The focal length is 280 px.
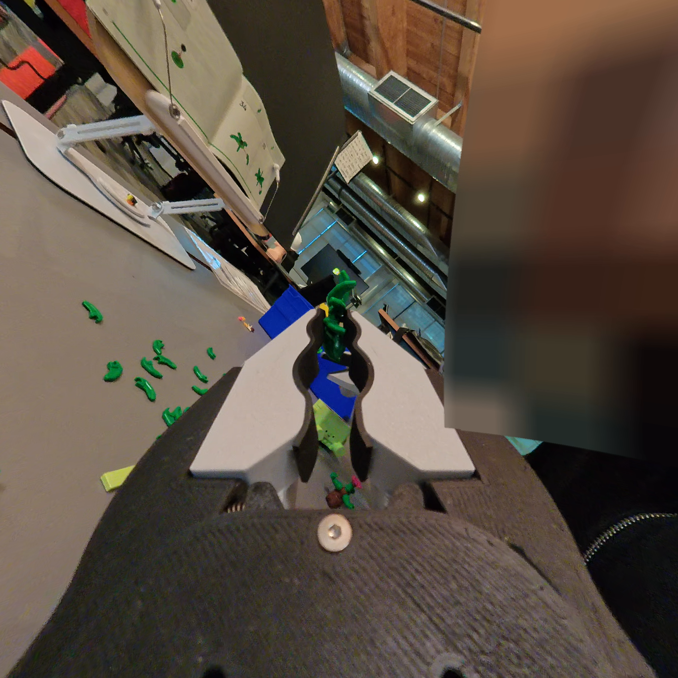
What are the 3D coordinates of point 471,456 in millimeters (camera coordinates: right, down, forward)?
(31, 28, 67)

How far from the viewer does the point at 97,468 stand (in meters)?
0.13

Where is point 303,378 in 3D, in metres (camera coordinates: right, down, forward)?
(-0.012, 0.013, 0.097)

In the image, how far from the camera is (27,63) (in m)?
1.82

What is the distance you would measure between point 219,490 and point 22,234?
0.869ft

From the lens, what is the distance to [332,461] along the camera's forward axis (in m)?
0.39

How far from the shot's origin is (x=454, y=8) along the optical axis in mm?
2584

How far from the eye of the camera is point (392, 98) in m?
2.86

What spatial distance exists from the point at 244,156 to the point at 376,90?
3460 mm

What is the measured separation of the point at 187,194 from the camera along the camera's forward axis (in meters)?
4.11

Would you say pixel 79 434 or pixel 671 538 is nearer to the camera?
pixel 79 434

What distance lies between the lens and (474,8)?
7.417 feet

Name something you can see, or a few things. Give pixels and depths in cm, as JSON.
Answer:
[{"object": "grey table", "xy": [55, 367], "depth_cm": 15.1}, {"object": "blue bin", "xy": [286, 315], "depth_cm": 58.1}, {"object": "lime-green pot", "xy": [330, 431], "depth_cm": 38.3}, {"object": "open instruction booklet", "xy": [205, 95], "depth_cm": 31.5}]

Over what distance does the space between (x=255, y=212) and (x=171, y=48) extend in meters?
0.19

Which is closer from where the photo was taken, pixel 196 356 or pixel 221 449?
pixel 221 449

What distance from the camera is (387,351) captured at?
10.2 cm

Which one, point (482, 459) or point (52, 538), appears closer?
point (482, 459)

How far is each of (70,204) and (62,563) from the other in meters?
0.33
